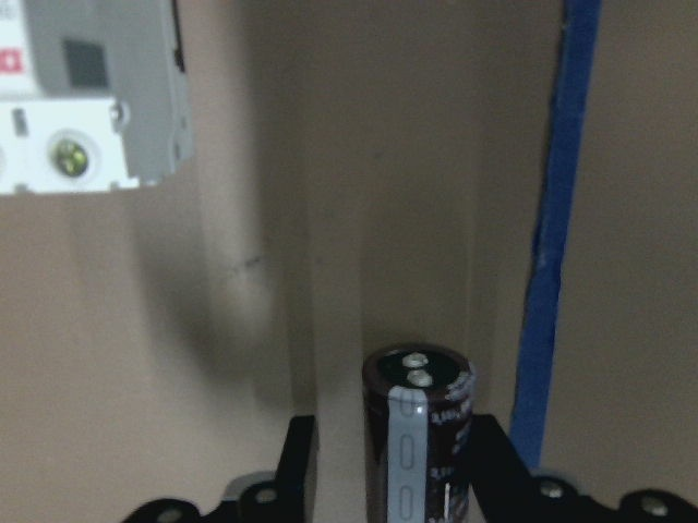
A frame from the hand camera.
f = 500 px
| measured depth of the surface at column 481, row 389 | 0.16 m |
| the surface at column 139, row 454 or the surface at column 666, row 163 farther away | The surface at column 139, row 454 |
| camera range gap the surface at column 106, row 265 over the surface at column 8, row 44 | 0.07 m |
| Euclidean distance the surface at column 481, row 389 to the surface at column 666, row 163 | 0.08 m |
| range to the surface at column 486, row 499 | 0.14 m |
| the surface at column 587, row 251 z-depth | 0.15 m |
